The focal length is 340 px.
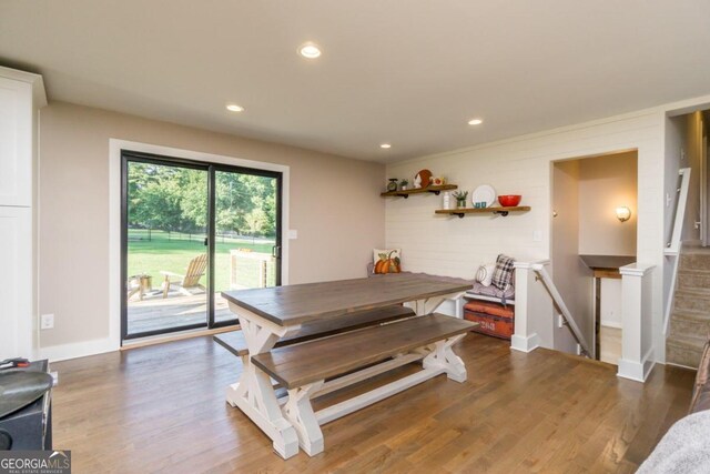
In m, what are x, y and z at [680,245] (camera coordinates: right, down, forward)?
(3.40, 0.09, 3.56)

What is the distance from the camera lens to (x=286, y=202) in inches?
181

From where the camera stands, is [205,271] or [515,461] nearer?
[515,461]

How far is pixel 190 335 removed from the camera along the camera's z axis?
12.5ft

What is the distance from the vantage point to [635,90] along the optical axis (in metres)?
2.75

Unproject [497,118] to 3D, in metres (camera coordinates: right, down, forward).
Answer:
(1.43, -1.19, 3.43)

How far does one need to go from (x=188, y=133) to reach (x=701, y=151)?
6.95 m

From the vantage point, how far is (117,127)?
3357 millimetres

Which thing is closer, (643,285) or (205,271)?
(643,285)

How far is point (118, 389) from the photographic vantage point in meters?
2.57

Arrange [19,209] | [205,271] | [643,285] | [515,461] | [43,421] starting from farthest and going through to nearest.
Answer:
[205,271]
[643,285]
[19,209]
[515,461]
[43,421]

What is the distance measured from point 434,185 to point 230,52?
323cm

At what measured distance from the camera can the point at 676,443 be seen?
0.89 meters

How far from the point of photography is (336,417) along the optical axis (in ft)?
7.22

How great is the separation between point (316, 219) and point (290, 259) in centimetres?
71

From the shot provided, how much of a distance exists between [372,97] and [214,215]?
2.29m

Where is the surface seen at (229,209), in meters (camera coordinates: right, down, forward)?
(-1.53, -0.34, 4.15)

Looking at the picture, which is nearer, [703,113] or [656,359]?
[656,359]

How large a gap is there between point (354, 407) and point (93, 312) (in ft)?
8.94

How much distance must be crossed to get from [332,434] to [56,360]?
276 centimetres

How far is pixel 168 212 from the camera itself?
373 cm

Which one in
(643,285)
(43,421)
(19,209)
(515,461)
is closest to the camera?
(43,421)

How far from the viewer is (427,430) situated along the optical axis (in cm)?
210
